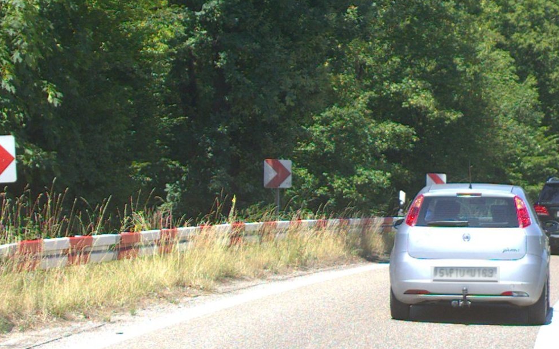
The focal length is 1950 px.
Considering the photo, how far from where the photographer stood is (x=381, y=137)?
5576cm

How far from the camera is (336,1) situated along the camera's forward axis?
36.9 meters

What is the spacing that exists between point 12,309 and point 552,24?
62601 millimetres

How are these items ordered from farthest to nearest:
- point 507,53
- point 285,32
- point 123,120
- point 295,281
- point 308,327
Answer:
1. point 507,53
2. point 285,32
3. point 123,120
4. point 295,281
5. point 308,327

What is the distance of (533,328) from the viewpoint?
1910 centimetres

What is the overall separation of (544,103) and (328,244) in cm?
3775

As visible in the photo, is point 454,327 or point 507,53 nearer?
point 454,327

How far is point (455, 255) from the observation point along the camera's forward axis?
19448 millimetres

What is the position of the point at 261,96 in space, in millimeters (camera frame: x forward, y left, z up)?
(36522, 344, 1455)

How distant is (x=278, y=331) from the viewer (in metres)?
18.0

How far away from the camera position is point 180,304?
20.9 meters

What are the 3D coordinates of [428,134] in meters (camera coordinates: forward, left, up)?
(68.73, -5.25, 1.40)

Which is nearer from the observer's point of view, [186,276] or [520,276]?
[520,276]

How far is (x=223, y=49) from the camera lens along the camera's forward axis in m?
39.9

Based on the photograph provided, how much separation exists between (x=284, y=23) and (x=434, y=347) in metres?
19.3

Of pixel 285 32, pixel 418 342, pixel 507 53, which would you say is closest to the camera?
pixel 418 342

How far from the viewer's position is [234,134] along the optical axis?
35837 mm

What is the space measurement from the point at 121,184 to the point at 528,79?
42006 mm

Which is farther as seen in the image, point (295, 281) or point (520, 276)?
point (295, 281)

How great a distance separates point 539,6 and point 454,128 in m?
12.0

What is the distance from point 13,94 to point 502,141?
43163mm

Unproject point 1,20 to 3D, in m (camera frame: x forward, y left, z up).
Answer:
(24.97, 3.54, 1.94)

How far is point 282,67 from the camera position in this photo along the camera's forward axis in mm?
35814
